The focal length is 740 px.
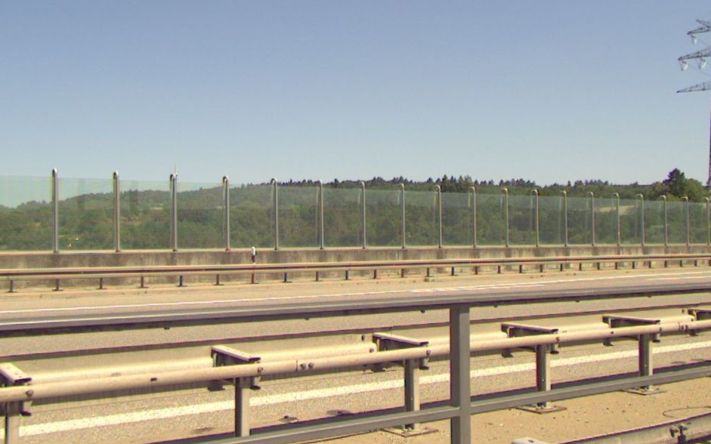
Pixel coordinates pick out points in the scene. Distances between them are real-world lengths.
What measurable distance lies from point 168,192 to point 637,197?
2596cm

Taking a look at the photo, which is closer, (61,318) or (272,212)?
(61,318)

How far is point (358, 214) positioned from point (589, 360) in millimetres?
21002

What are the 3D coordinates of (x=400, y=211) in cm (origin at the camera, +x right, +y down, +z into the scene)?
(175, -42, 3063)

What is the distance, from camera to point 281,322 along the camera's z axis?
12608mm

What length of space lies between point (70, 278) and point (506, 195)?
19.8 metres

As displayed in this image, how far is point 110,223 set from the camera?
23628 mm

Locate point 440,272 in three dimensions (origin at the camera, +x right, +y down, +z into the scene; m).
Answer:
(3.23, 1.89, 29.53)

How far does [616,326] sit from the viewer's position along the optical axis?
6485 millimetres

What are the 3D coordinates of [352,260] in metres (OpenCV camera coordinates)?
(-0.16, 1.38, 27.60)

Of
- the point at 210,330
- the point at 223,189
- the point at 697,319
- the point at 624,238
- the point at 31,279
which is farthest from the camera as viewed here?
the point at 624,238

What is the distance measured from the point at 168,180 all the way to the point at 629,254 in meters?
23.7

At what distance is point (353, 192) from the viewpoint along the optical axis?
29411mm

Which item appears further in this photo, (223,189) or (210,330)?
(223,189)

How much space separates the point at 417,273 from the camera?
94.2ft

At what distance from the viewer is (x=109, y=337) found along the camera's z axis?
34.2 feet

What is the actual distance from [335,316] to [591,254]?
2508 cm

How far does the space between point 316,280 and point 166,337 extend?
15.4 m

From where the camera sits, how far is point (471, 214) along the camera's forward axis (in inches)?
1300

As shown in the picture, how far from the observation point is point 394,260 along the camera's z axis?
28.9m

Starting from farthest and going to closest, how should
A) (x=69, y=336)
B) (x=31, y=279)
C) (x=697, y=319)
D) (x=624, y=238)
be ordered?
(x=624, y=238), (x=31, y=279), (x=69, y=336), (x=697, y=319)

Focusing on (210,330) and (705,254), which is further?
(705,254)

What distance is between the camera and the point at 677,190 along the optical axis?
43023mm
